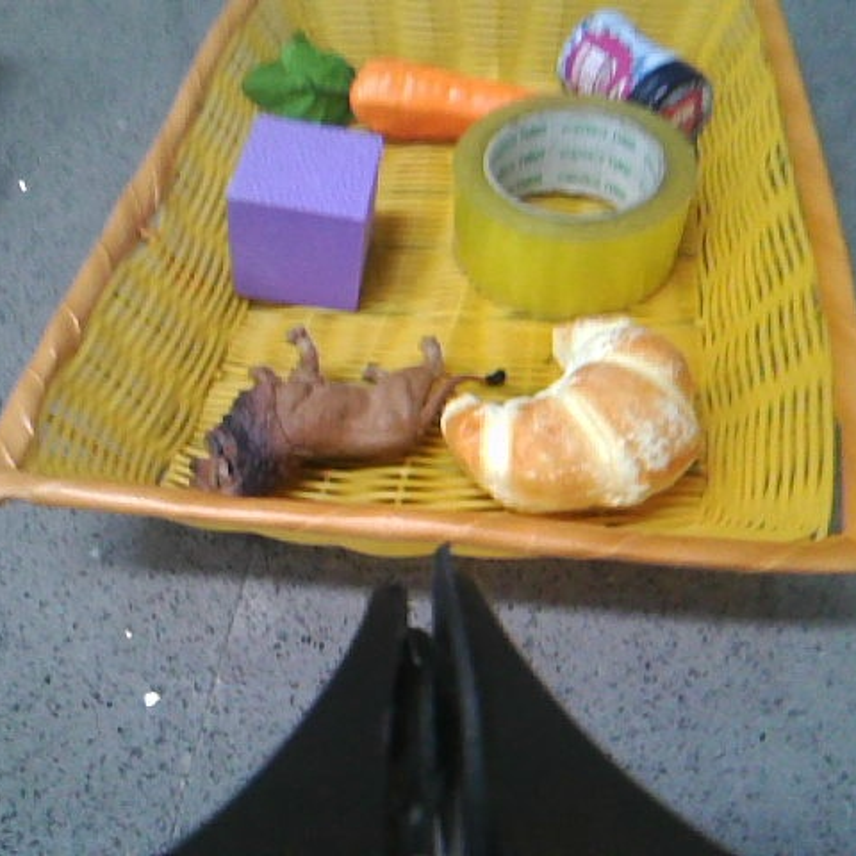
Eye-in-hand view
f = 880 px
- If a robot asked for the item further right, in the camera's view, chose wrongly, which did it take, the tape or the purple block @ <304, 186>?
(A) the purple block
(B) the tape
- (A)
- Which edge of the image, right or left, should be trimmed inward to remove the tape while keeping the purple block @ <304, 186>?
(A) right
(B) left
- (A)
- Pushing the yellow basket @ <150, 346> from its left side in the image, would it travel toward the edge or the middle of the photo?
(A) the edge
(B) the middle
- (B)
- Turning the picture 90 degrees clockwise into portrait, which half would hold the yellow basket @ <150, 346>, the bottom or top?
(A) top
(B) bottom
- (A)
